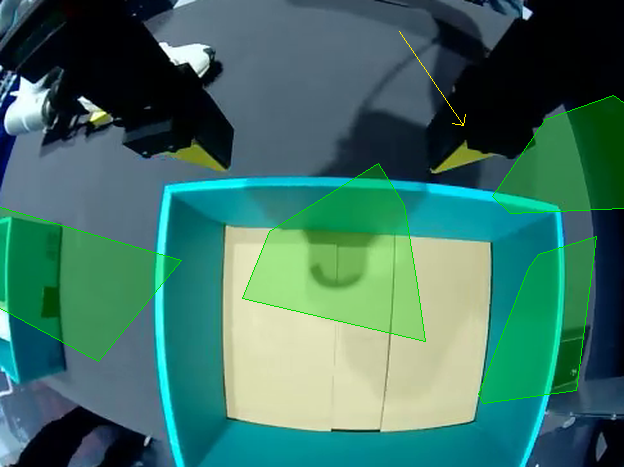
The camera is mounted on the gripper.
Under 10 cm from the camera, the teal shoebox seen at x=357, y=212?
No
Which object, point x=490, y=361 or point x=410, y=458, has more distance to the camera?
Point x=490, y=361 is the farther one.
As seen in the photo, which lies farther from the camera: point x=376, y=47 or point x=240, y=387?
I think point x=376, y=47.
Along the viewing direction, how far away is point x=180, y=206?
Approximately 22.7 cm.
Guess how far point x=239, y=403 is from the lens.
About 30.1 cm.
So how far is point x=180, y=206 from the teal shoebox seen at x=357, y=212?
Close to 16.4 cm.
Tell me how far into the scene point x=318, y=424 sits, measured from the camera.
Point x=318, y=424 sits about 28.6 cm away.
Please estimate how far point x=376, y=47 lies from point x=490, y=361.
I get 51.7 cm.
